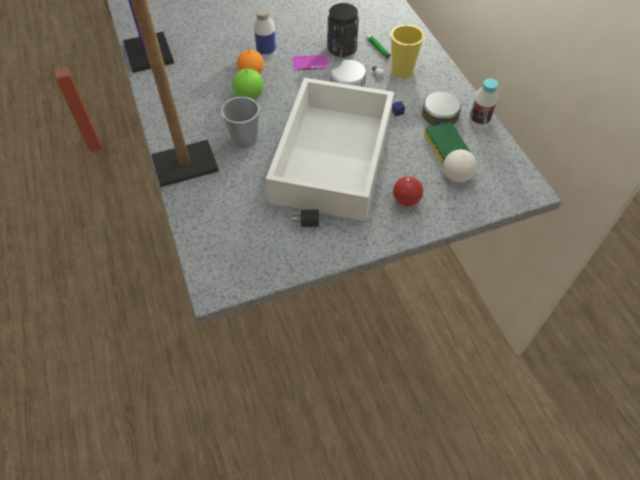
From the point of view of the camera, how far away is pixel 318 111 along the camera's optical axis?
1316 millimetres

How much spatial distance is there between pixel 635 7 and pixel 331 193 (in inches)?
26.52

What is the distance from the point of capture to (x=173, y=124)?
1114 mm

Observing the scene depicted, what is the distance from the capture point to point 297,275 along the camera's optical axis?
107.2cm

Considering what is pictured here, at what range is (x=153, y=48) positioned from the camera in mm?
972

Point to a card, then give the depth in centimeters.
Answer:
(310,62), 141.8 centimeters

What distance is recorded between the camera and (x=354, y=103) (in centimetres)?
128.6

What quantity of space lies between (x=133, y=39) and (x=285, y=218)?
677mm

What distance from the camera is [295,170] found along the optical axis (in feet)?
3.986

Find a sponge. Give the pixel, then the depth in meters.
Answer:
(444, 140), 1.236 meters

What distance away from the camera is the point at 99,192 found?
235.9 cm

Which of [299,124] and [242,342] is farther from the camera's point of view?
[242,342]

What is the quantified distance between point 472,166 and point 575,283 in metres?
1.193

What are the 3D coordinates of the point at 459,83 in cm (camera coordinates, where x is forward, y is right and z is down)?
(137.6, 33.3, -37.3)

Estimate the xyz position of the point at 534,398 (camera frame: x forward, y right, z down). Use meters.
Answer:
(1.873, 0.696, 0.514)

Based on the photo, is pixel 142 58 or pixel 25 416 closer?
pixel 142 58

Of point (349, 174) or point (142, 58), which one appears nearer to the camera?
point (349, 174)

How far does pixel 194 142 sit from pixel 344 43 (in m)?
0.441

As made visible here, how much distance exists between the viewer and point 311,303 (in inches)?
81.48
